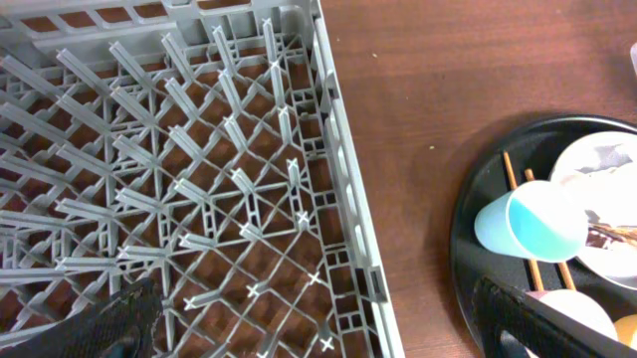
required lateral move for the blue cup	right
required lateral move for the wooden chopstick at (535, 276)	right
tool tip to the blue cup along axis (centimeters)	21.5
the wooden chopstick at (535, 276) ahead of fingertips along the gripper's pointing direction (centimeters)	20.9
